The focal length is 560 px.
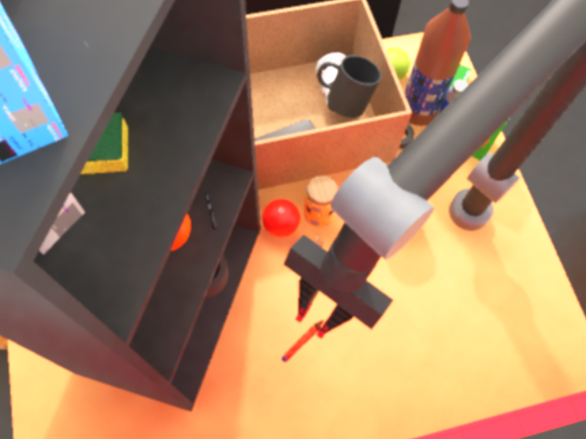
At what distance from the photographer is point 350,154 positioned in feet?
3.741

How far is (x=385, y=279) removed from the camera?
1095 mm

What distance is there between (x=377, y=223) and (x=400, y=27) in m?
2.239

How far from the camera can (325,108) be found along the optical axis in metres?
1.265

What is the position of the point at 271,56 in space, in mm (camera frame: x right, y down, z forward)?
(-47, -360, 1265)

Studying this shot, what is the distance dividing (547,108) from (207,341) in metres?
0.694

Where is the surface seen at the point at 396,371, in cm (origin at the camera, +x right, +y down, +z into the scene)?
(19.2, 28.3, 101.7)

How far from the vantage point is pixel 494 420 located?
41.9 cm

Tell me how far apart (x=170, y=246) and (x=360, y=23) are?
0.813 metres

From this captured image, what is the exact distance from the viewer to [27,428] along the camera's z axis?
96.2 cm

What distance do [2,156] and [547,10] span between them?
471 mm

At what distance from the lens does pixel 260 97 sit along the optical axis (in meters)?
1.272

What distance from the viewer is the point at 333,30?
4.078 feet

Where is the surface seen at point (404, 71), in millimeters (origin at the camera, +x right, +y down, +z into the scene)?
(249, -330, 1260)

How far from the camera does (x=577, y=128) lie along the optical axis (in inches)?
91.05

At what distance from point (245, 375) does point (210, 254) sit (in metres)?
0.288

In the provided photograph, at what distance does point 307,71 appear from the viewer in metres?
1.307
